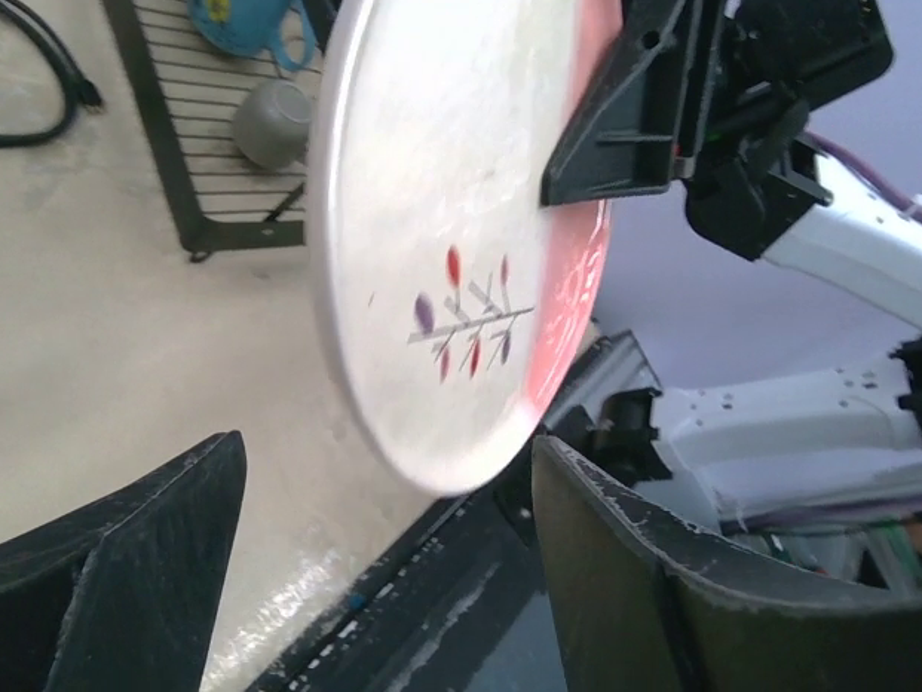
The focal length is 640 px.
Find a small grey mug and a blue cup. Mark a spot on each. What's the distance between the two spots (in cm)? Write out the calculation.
Small grey mug: pixel (276, 109), depth: about 53.0 cm
Blue cup: pixel (236, 8), depth: about 54.7 cm
Offset across the image: about 10.1 cm
Depth offset = 54.7 - 53.0 = 1.7 cm
Straight-line distance = sqrt(offset across the image^2 + depth offset^2) = sqrt(10.1^2 + 1.7^2) = 10.2 cm
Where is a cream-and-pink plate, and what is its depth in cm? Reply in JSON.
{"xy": [455, 269], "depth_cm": 20.9}
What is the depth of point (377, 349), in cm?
17.7
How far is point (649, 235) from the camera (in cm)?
84.4
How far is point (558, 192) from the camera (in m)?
0.25
